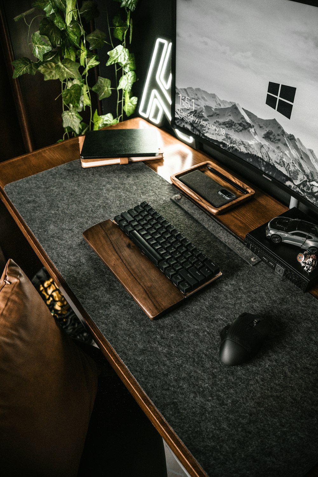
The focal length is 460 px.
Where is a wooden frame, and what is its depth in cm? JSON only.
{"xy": [218, 179], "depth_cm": 126.4}
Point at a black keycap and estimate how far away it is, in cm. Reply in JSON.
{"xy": [145, 247], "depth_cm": 103.3}
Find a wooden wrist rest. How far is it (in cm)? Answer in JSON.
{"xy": [134, 269], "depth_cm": 100.7}
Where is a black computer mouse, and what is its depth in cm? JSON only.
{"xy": [242, 338], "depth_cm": 86.7}
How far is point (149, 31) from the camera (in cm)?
144.0
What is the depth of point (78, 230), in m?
1.12
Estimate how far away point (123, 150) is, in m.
1.32
